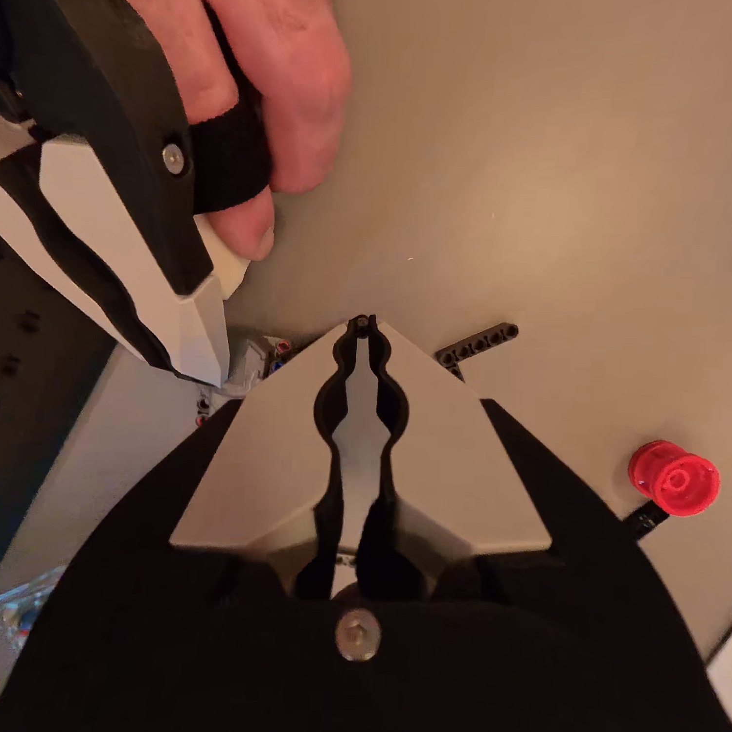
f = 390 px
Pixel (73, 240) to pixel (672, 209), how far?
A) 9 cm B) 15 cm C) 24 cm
C)
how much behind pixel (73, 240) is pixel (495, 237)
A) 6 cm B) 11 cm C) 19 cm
A)
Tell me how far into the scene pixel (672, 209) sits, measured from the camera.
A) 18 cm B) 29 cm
A)
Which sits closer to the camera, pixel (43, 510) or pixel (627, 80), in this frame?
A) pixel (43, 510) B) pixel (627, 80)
B)
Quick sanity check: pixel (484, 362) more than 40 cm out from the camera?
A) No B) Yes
A)
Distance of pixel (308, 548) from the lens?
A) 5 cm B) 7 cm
B)
